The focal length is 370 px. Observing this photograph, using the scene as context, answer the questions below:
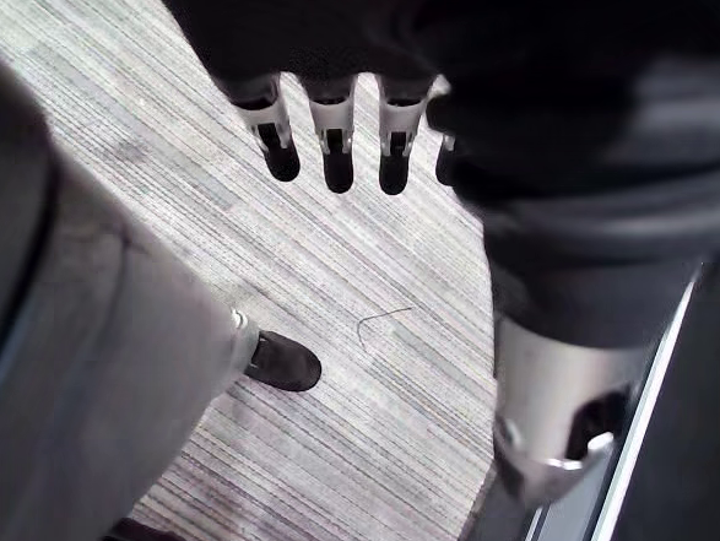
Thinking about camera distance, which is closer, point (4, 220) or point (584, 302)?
point (584, 302)

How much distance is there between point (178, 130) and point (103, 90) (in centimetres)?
10.9

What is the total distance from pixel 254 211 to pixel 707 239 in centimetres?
57.1

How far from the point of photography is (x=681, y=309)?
562mm

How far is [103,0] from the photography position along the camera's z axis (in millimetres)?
581

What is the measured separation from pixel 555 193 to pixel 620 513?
2.015 ft

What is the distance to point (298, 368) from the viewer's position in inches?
19.77

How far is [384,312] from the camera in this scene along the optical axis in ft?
1.97

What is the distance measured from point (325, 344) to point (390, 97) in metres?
0.47

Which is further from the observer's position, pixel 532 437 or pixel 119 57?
pixel 119 57

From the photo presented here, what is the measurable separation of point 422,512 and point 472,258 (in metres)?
0.42

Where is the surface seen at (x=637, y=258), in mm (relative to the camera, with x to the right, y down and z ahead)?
(47, -2, 61)

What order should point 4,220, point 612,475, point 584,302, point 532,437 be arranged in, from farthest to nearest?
point 612,475 > point 4,220 > point 532,437 > point 584,302

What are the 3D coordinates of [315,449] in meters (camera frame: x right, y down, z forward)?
(-0.061, 0.250, 0.521)

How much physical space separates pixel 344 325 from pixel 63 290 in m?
0.44

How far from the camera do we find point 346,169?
0.18 metres

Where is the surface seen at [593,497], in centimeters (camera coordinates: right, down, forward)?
(31.7, 30.8, 48.8)

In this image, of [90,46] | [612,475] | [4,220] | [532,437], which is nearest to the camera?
[532,437]

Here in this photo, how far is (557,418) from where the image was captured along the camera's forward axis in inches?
3.45

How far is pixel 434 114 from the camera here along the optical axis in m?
0.07

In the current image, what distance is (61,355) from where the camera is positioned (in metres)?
0.15

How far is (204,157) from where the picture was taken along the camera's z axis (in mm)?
576
